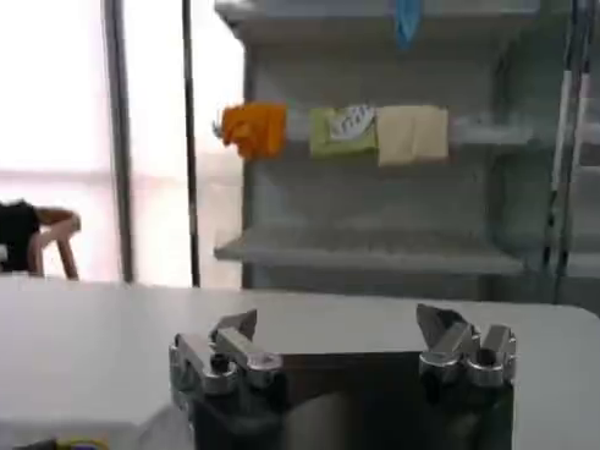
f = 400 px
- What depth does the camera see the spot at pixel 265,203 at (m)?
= 1.60
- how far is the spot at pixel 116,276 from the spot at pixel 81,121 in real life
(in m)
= 0.77
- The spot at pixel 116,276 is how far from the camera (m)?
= 2.07
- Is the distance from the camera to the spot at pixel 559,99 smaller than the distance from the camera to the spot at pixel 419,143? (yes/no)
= yes
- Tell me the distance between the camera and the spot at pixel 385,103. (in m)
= 1.49
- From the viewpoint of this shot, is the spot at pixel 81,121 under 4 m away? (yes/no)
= yes
